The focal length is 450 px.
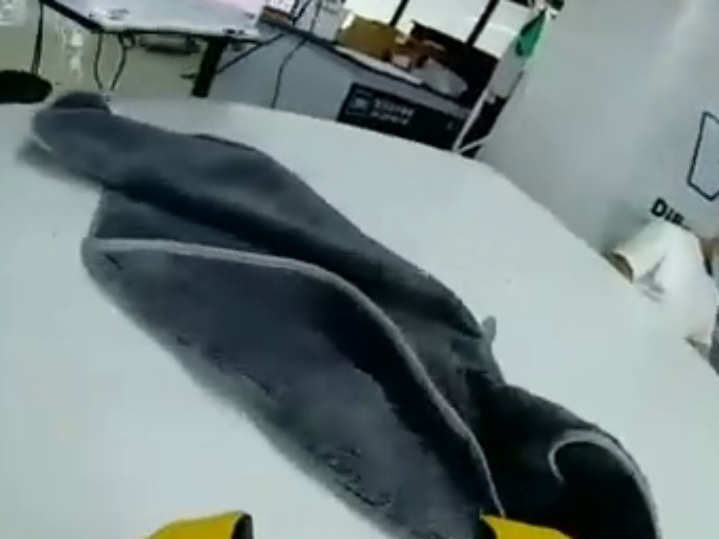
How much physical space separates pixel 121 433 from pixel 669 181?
129.43 inches

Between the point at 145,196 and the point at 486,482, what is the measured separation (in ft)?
1.107

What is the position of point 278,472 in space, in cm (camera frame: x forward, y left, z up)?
(21.5, 4.3, -10.6)

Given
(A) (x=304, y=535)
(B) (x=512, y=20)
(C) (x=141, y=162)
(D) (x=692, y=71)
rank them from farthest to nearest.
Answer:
1. (B) (x=512, y=20)
2. (D) (x=692, y=71)
3. (C) (x=141, y=162)
4. (A) (x=304, y=535)

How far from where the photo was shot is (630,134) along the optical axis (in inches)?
98.63

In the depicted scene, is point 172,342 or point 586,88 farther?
point 586,88

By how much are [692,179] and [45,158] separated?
3311 millimetres

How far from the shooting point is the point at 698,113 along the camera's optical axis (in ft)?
7.408

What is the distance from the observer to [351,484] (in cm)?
22.0

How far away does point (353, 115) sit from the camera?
2388 mm

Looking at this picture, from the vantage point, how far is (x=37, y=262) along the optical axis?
0.250m

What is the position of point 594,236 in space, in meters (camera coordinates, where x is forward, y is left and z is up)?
(2.808, -1.638, 0.254)

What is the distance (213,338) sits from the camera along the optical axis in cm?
25.8

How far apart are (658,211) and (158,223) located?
3167 mm

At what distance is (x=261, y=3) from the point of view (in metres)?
0.579

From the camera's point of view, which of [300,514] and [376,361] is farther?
[376,361]

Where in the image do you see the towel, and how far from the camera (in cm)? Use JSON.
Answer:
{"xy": [319, 315], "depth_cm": 29.3}

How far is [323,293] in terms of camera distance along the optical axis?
0.294 meters
